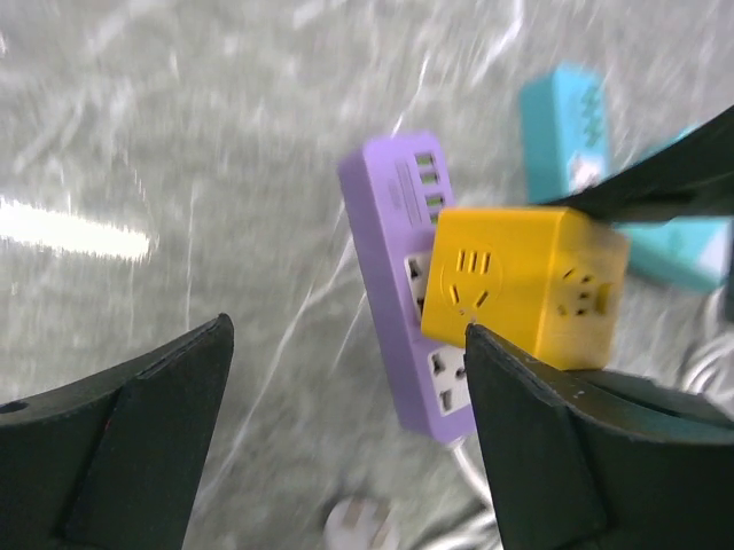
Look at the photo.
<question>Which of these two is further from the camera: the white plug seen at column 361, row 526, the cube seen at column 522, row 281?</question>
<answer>The white plug</answer>
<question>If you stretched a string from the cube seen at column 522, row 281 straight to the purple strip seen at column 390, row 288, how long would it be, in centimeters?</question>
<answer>7.8 cm</answer>
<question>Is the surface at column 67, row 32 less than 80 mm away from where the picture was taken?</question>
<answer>No</answer>
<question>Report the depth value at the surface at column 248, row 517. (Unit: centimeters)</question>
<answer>20.6 cm</answer>
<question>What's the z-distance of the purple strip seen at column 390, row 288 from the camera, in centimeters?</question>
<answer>22.6 cm</answer>
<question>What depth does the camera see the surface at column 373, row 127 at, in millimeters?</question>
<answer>255 mm</answer>
